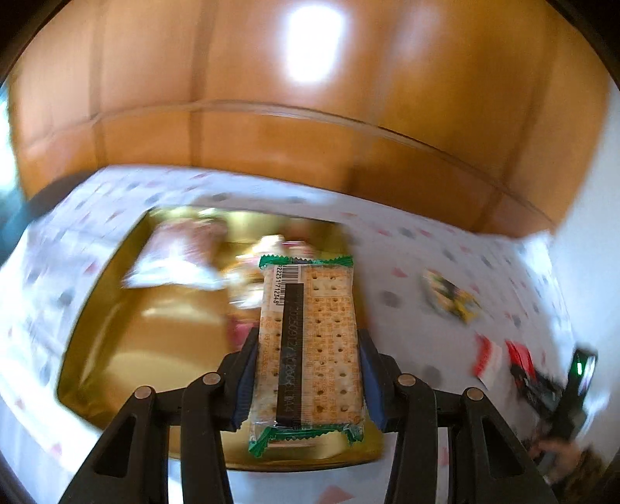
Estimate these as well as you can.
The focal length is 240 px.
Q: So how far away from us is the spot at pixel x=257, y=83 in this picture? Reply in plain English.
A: The spot at pixel x=257, y=83 lies at roughly 14.4 inches from the camera.
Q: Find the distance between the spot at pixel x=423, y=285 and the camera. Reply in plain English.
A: In this image, the depth of the spot at pixel x=423, y=285 is roughly 13.4 inches.
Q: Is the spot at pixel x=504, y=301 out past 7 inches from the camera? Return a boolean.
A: True
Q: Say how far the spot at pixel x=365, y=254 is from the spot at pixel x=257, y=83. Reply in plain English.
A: The straight-line distance between the spot at pixel x=365, y=254 and the spot at pixel x=257, y=83 is 15.9 inches.
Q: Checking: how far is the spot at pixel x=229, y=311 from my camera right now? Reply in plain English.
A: From the viewpoint of this photo, the spot at pixel x=229, y=311 is 9.7 inches away.
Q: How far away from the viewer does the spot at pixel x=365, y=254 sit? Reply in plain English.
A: The depth of the spot at pixel x=365, y=254 is 14.2 inches.
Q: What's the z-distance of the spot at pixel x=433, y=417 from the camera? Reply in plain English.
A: From where the picture was taken, the spot at pixel x=433, y=417 is about 2.1 inches away.
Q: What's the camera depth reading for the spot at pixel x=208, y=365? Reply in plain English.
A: The photo places the spot at pixel x=208, y=365 at a depth of 7.9 inches.
